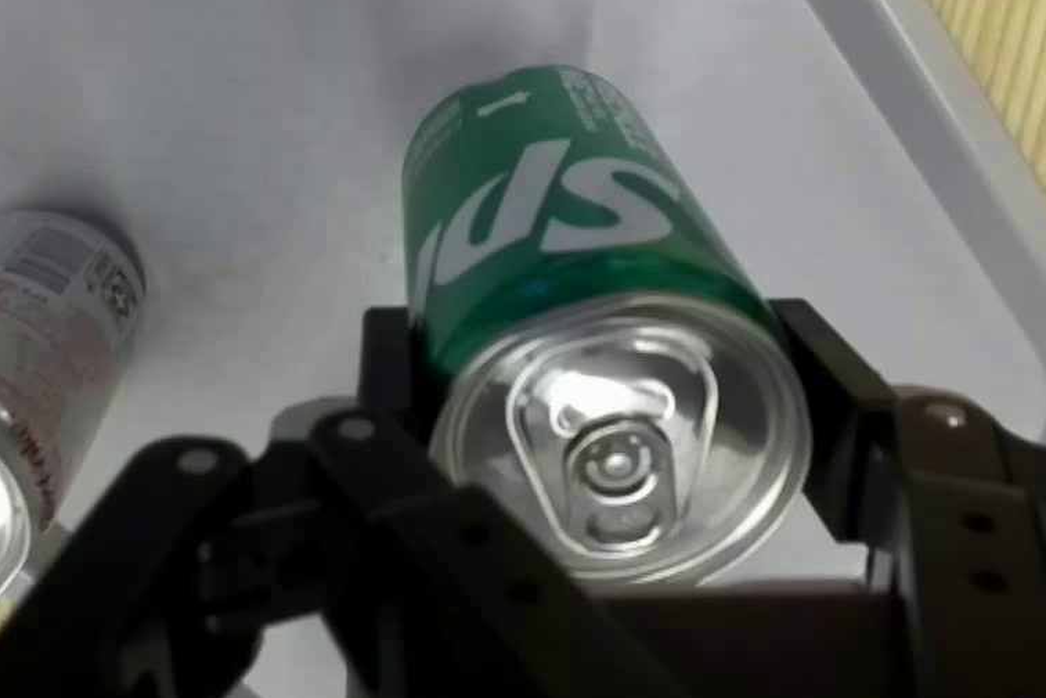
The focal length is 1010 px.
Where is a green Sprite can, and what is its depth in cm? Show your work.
Location: (623, 420)
Edge pixels: (433, 436), (721, 242)
Size in pixels = √((721 − 433)² + (436 − 242)²) = 347 px
Physical size ≈ 5.2 cm
Distance = focal length × physical size / size in pixels = 1010 × 5.2 / 347 = 15.1 cm
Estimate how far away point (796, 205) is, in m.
0.28
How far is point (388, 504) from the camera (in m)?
0.10
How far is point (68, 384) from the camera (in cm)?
21.8
